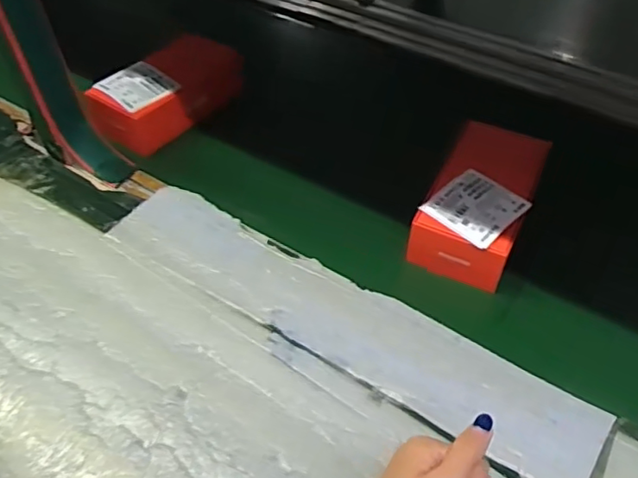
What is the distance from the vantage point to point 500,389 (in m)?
0.470

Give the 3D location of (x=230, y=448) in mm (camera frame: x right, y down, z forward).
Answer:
(-68, 161, 448)

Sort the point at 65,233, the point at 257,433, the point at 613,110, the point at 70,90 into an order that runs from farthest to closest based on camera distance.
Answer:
the point at 613,110 → the point at 70,90 → the point at 65,233 → the point at 257,433

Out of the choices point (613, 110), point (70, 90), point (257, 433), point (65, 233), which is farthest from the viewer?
point (613, 110)

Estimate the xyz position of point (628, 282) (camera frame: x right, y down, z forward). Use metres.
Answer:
(0.437, 0.062, 0.810)

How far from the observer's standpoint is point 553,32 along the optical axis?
1800 millimetres

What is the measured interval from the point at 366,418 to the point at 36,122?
0.497 m

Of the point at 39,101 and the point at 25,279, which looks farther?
the point at 39,101

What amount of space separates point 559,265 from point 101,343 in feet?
2.097

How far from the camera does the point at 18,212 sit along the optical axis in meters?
0.610

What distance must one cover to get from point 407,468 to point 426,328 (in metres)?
0.177

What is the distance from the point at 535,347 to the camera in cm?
56.6

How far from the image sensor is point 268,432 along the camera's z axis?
45.5cm

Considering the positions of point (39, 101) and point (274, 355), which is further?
point (39, 101)

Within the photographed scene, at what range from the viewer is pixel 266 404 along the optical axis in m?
0.469

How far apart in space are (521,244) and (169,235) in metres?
0.516

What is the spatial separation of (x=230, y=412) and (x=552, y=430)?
255mm

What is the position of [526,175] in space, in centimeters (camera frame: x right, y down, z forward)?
(21.1, -6.5, 58.5)

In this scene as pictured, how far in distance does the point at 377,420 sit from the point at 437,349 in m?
0.084

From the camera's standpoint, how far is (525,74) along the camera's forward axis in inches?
32.74

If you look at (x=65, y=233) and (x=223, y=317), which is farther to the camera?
(x=65, y=233)

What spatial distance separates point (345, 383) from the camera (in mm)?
481

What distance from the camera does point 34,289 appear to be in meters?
0.540
